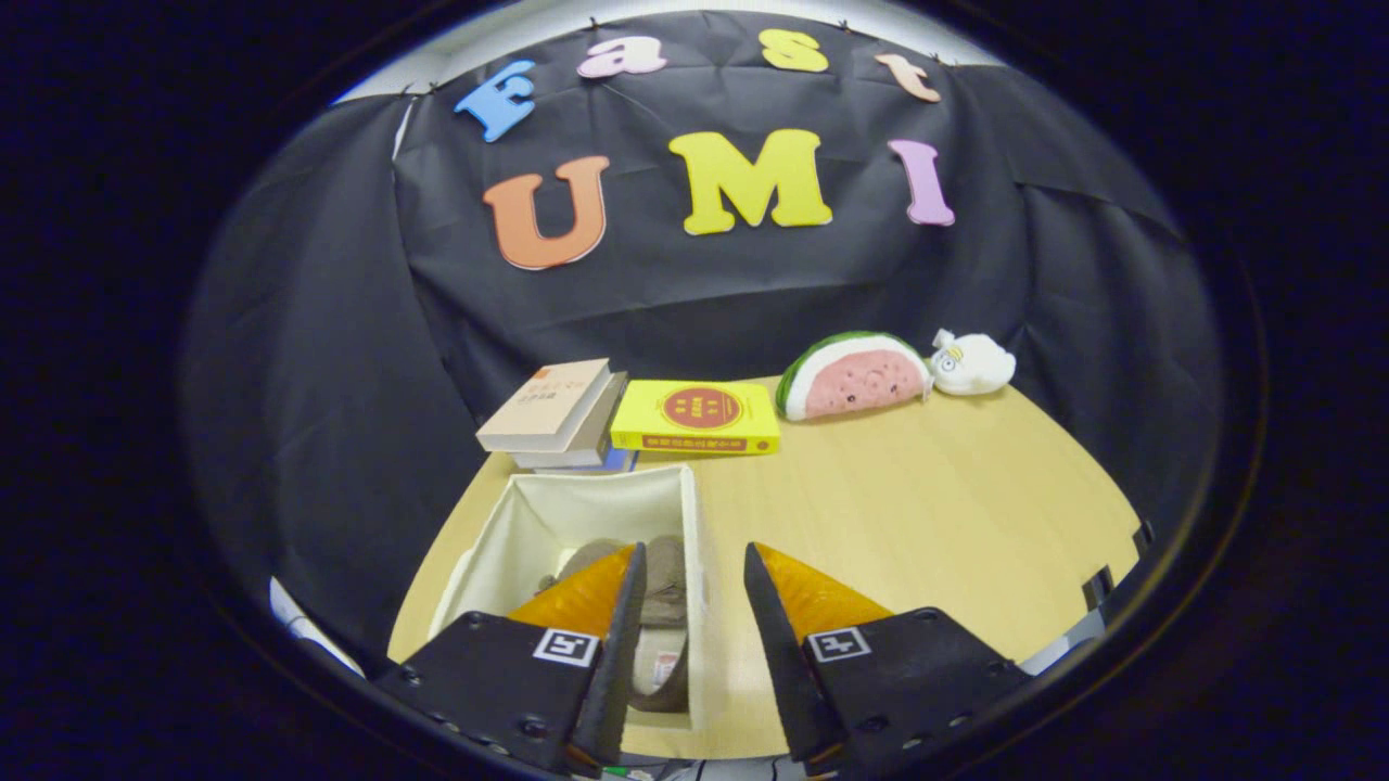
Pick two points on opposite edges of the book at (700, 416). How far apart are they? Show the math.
Real size: about 26.2 cm
Opposite edges: (617, 414), (776, 419)
Size in pixels = sqrt((776 - 617)^2 + (419 - 414)^2) = 159 px
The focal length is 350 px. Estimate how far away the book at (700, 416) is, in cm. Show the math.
Distance = focal length * real size / size in pixels = 350 * 26.2 / 159 = 57.7 cm
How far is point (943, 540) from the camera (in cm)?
31.5
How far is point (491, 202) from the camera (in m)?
0.658
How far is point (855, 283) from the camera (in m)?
0.789
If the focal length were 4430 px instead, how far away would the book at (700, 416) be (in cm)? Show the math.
Distance = focal length * real size / size in pixels = 4430 * 26.2 / 159 = 730.0 cm
